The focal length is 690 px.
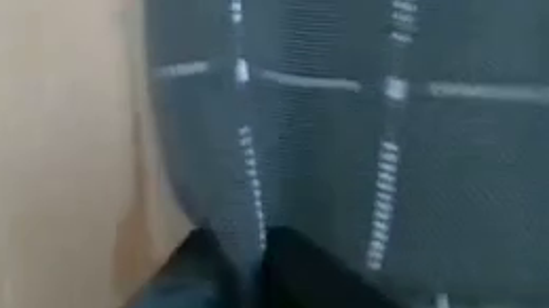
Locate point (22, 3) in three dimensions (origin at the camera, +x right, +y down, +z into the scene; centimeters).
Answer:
(-4.0, -2.4, 10.4)

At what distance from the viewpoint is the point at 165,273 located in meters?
0.09

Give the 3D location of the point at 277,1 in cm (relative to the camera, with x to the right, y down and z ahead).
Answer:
(0.0, -2.5, 11.3)

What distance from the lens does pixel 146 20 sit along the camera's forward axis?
108 mm

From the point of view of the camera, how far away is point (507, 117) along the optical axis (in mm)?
119

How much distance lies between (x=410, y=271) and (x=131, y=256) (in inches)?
1.75

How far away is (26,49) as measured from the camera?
103mm

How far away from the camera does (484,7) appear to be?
0.393 feet

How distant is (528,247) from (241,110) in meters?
0.05

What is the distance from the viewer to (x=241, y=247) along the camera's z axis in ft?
0.34

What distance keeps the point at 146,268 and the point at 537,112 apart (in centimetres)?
6.9

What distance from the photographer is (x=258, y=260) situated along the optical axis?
104 mm

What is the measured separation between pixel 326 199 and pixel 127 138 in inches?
1.30

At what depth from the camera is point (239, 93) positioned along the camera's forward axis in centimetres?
10.9

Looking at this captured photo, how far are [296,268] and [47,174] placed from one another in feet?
0.14

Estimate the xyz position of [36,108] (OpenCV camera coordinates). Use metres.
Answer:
(-0.037, -0.007, 0.103)

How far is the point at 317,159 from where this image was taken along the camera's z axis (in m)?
0.11

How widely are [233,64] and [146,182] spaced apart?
0.02 meters
